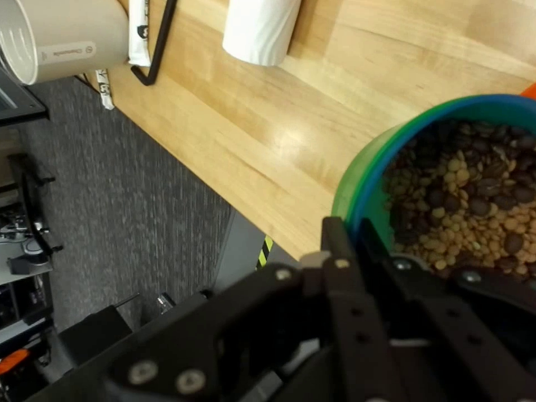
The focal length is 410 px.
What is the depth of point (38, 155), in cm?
335.0
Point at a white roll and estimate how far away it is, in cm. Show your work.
Position in the image: (261, 18)
Endpoints: (226, 22), (291, 34)
Span in the image = √((291 − 226)² + (34 − 22)²) = 66 px
Physical span ≈ 5.1 cm
Distance from the camera = focal length × physical span / span in the image = 410 × 5.1 / 66 = 31.7 cm
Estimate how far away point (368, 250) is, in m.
0.142
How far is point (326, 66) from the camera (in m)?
0.328
